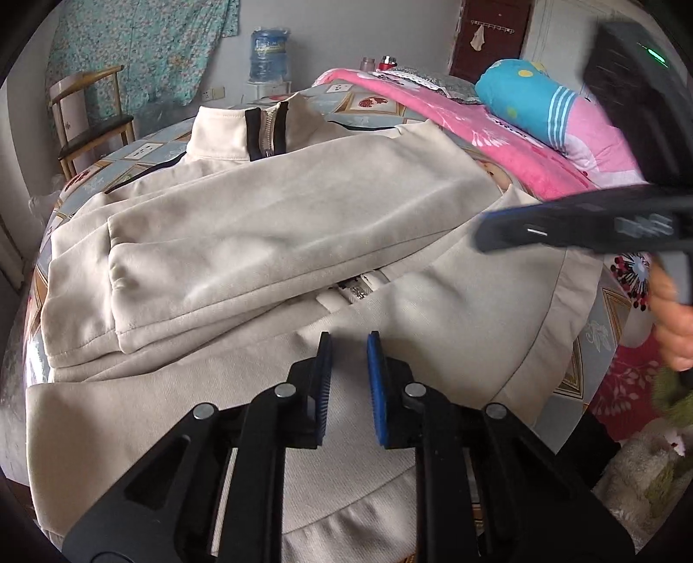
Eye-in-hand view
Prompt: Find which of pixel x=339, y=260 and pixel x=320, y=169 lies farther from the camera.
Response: Seen from the camera, of pixel x=339, y=260 and pixel x=320, y=169 the further one is pixel x=320, y=169.

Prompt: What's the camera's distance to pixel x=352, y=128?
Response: Pixel x=352, y=128 has a depth from the camera of 0.366 m.

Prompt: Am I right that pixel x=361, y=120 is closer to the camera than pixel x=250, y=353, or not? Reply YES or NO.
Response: NO

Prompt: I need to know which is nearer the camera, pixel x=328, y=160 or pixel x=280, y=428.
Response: The nearer to the camera, of pixel x=328, y=160 and pixel x=280, y=428, is pixel x=280, y=428.

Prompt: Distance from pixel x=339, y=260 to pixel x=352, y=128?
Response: The Euclidean distance from pixel x=352, y=128 to pixel x=339, y=260 measures 0.306 m.

